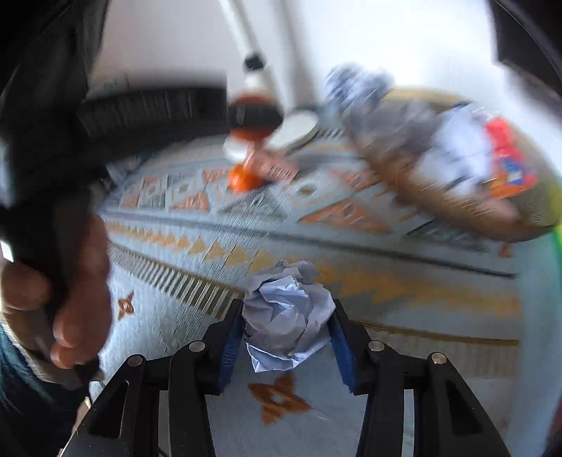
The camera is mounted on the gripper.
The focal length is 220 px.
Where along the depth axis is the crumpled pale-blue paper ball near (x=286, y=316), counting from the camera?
From where the picture was taken, the crumpled pale-blue paper ball near (x=286, y=316) is about 10.5 cm away.
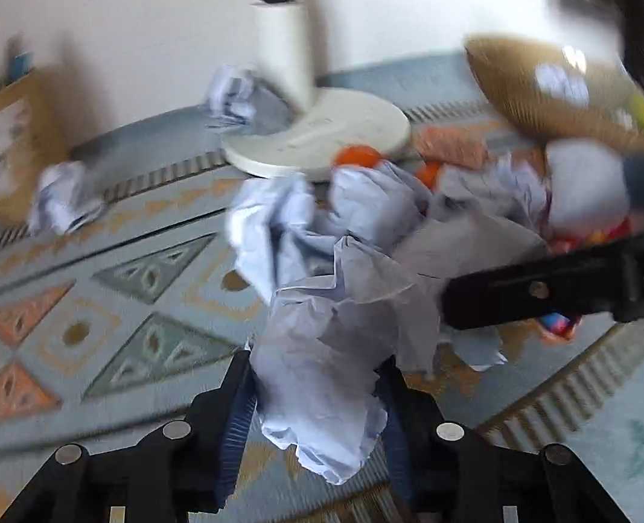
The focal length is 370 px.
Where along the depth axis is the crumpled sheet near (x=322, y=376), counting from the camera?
From where the picture was taken, the crumpled sheet near (x=322, y=376) is about 9.4 cm away.
